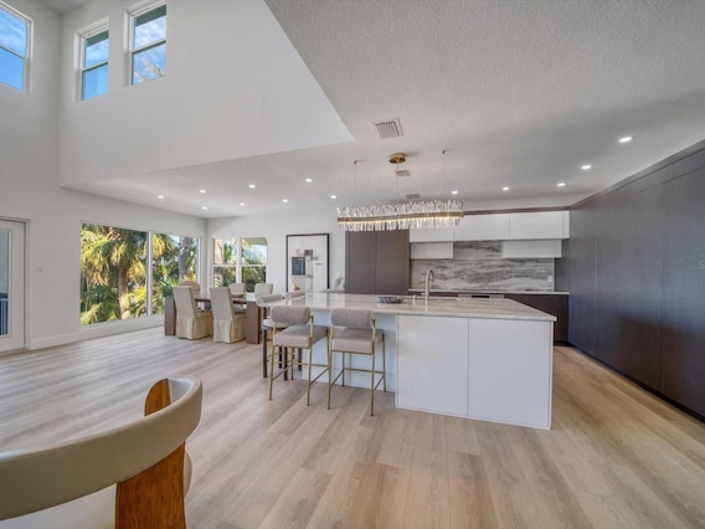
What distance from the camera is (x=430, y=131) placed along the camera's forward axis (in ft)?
9.41

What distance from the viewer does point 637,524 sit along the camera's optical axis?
154 cm

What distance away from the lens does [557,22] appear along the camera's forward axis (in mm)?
1644

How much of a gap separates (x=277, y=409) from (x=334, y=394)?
25.1 inches

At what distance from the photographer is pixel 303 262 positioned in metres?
6.94

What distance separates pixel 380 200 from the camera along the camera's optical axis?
570 cm

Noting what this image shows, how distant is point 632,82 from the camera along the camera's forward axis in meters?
2.11

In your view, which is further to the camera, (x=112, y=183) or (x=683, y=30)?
(x=112, y=183)

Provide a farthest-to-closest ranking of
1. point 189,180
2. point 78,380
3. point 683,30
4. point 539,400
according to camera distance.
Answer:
1. point 189,180
2. point 78,380
3. point 539,400
4. point 683,30

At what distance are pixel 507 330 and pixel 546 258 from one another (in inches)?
149

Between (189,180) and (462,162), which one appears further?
(189,180)

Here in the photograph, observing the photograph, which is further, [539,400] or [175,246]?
[175,246]

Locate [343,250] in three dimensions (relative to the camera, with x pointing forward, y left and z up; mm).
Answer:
(6693, 219, 328)

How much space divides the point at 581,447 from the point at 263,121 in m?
4.36

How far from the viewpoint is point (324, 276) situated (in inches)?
266

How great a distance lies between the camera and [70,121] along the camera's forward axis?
482 centimetres

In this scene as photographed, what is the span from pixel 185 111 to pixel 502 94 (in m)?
4.00

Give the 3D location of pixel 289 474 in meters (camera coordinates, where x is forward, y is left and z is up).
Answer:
(1.86, 0.40, -1.35)

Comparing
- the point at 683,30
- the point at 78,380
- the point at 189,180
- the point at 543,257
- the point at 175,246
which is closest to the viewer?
the point at 683,30

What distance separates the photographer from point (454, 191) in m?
5.11

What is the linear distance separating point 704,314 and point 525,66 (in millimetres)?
2640

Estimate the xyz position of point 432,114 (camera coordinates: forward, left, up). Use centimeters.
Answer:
(258, -70, 132)

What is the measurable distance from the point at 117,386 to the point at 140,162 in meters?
3.08
